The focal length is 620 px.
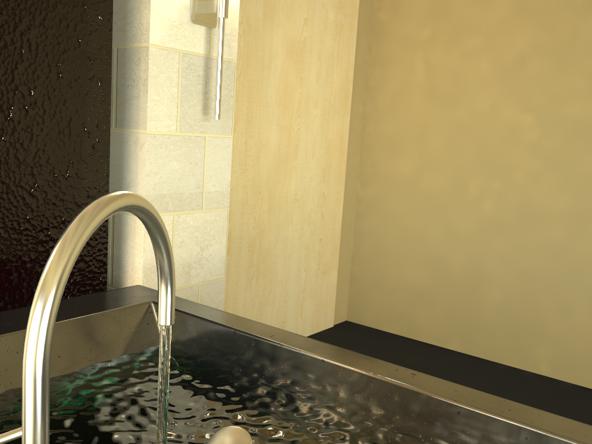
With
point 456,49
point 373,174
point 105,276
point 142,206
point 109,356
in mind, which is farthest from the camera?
point 373,174

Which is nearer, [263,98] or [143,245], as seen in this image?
[143,245]

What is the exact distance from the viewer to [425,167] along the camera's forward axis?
3.84 meters

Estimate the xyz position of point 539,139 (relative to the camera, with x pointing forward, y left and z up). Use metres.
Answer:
(3.42, -1.34, 0.45)

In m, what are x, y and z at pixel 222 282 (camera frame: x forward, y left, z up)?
(2.70, 0.32, -0.27)

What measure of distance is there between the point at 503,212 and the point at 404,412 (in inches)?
97.5

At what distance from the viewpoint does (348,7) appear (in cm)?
374

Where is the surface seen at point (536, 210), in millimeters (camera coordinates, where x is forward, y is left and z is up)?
(3459, -1342, 62)

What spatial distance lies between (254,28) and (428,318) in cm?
205

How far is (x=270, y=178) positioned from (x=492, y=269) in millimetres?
1412

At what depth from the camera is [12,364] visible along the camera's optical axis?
1.45m

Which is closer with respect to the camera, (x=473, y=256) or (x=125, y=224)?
(x=125, y=224)

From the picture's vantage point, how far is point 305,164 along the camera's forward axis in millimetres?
3621

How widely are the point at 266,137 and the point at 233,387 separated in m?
1.97

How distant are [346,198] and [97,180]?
217cm

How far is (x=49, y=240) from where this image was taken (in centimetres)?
202

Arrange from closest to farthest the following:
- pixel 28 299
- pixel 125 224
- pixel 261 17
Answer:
pixel 28 299
pixel 125 224
pixel 261 17

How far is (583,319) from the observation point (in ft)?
11.0

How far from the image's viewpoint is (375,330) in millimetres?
4103

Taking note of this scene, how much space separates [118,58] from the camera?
2.32 m

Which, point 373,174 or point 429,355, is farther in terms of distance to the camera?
point 373,174

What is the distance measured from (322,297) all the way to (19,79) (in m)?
2.51

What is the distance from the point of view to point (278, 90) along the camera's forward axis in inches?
131
